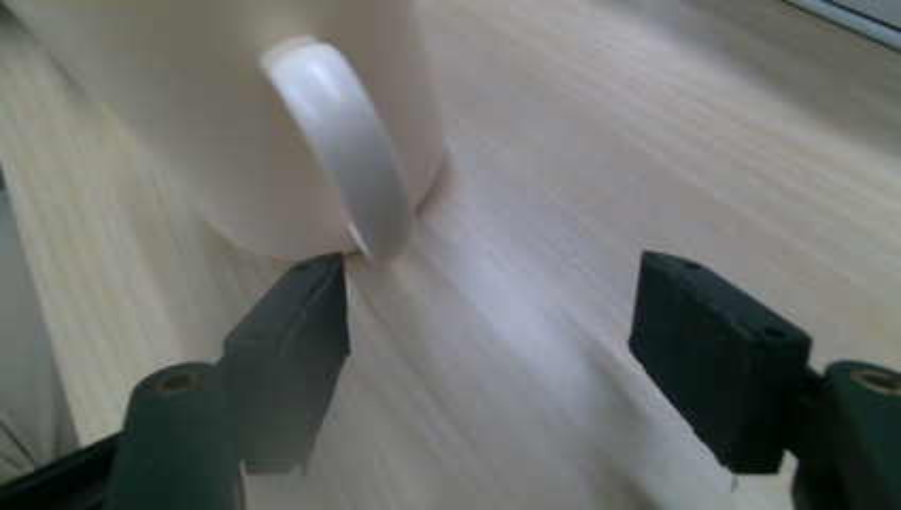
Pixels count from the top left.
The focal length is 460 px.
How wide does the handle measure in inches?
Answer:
Roughly 0.5 inches.
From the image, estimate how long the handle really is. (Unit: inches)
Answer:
I make the handle about 1.7 inches.
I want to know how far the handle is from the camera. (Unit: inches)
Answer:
Maybe 3.3 inches.
